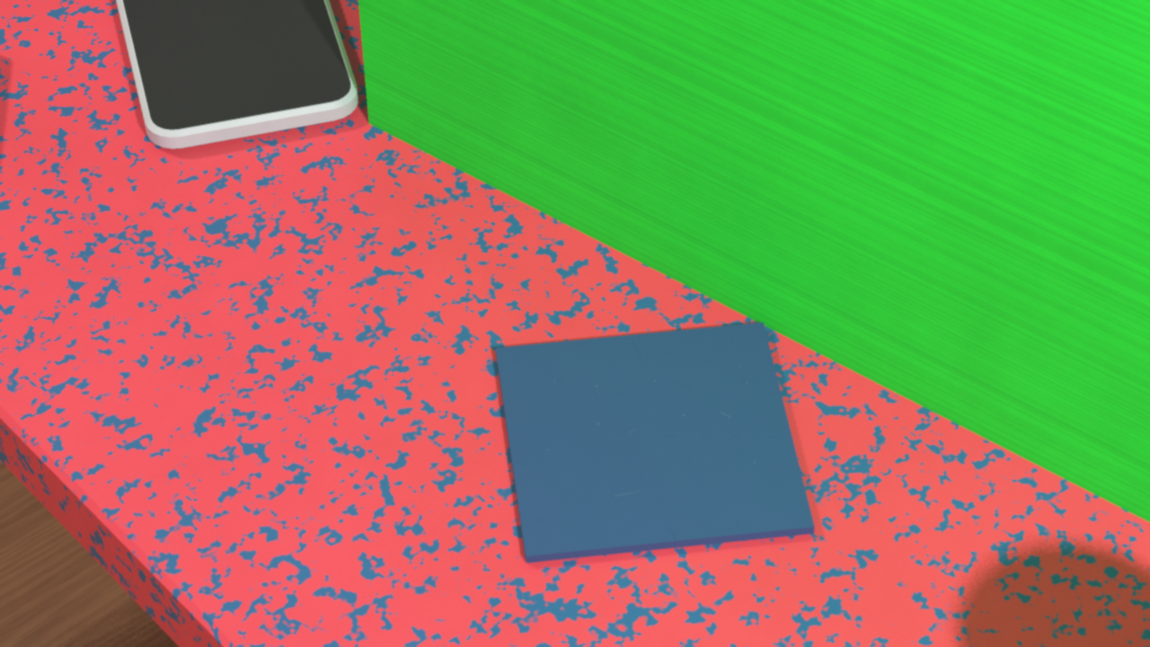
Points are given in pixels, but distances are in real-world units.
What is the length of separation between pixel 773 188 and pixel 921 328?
0.195 feet

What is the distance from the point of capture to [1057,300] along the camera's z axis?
27.74 inches

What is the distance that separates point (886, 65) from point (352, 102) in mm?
231

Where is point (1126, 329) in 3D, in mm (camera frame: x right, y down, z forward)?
(149, 2, 695)

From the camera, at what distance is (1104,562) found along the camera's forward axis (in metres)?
0.724

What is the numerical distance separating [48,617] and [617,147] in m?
0.812

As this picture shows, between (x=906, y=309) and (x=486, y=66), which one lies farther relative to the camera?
(x=486, y=66)

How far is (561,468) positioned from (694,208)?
9.3 centimetres

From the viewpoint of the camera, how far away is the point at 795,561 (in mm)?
726

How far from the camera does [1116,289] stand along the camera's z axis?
68.8 centimetres

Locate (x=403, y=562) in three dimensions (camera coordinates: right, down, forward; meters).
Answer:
(-0.049, 0.068, 0.726)

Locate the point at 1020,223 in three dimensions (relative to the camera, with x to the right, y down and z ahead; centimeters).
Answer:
(12.1, -2.7, 69.6)

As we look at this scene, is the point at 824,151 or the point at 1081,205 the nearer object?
the point at 1081,205

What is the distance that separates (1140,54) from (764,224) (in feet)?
0.517

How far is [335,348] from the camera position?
787mm

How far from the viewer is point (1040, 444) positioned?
2.442 ft

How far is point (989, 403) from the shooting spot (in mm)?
748

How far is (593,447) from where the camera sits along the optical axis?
2.469 ft

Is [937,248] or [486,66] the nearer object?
[937,248]

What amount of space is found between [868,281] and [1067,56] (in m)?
0.120

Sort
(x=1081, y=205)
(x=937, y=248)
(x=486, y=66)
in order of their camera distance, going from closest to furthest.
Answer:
1. (x=1081, y=205)
2. (x=937, y=248)
3. (x=486, y=66)

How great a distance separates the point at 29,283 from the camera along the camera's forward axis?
31.80 inches

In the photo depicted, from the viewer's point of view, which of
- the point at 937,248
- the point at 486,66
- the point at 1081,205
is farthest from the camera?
the point at 486,66
